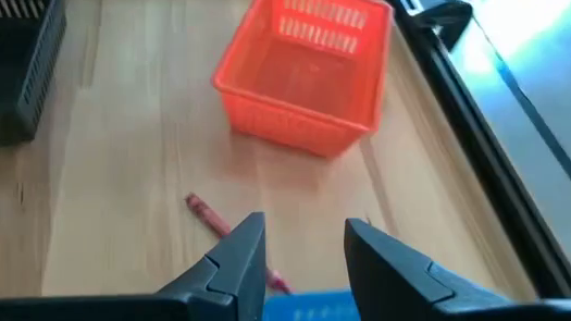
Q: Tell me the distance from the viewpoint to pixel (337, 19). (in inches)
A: 12.9
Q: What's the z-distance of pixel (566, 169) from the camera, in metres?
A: 1.531
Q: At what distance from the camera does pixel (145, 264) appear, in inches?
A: 8.4
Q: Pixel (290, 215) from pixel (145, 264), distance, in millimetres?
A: 100
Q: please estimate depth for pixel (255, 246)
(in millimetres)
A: 80
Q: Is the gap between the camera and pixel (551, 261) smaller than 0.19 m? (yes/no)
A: No
